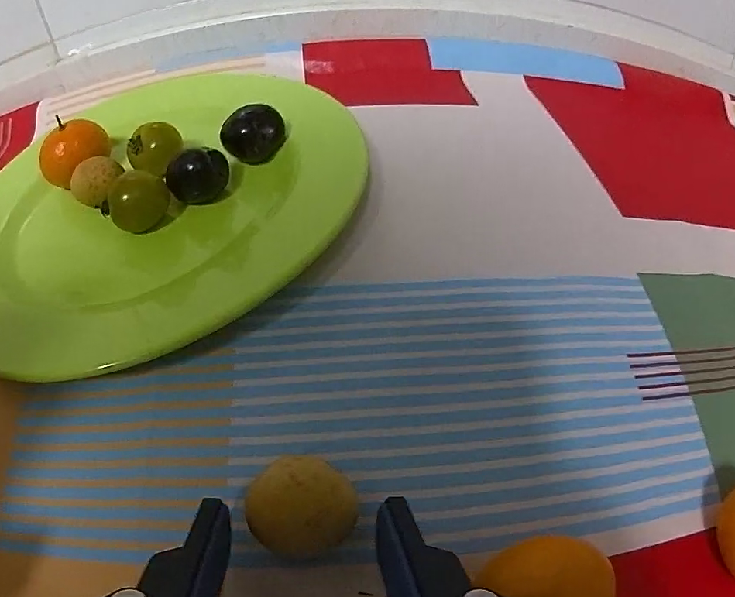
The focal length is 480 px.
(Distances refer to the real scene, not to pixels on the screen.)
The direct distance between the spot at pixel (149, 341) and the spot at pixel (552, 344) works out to 13.6cm.
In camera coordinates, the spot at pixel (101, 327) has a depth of 14.8cm.
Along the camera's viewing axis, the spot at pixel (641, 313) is 17.2cm out.
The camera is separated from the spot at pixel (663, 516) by 12.0cm.
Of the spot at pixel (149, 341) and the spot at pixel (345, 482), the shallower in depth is the spot at pixel (345, 482).
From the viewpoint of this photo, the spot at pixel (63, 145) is 19.8cm away.
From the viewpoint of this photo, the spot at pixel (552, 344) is 16.1cm away.
